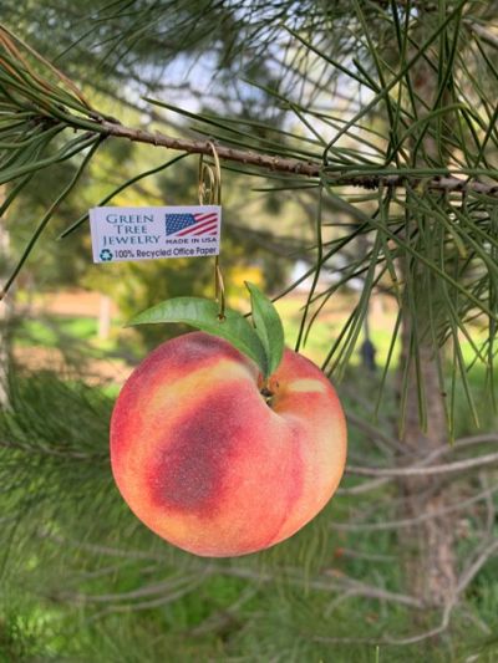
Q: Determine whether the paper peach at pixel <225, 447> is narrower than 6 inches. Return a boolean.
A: true
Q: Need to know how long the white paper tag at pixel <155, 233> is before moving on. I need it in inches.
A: ~1.6 inches
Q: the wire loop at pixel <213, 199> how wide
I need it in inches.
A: ~0.3 inches
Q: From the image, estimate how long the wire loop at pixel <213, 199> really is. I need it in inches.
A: ~2.3 inches
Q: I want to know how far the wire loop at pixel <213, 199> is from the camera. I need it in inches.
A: ~13.2 inches
